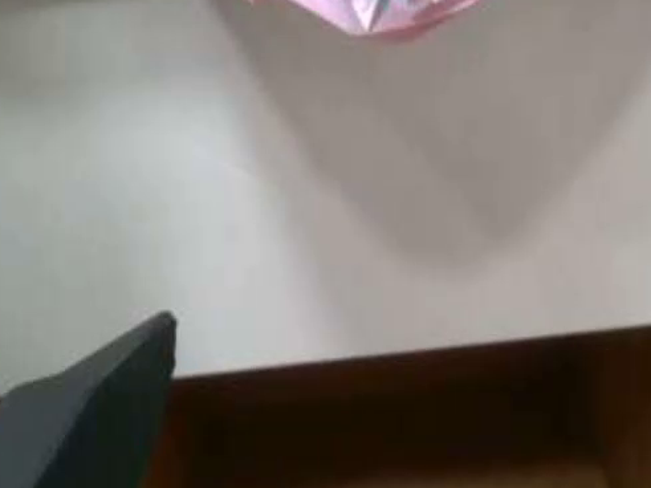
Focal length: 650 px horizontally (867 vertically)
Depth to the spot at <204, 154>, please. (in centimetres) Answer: 26.1 cm
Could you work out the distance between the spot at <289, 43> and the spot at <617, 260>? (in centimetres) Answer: 14.6 cm
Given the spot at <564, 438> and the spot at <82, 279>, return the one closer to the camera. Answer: the spot at <82, 279>
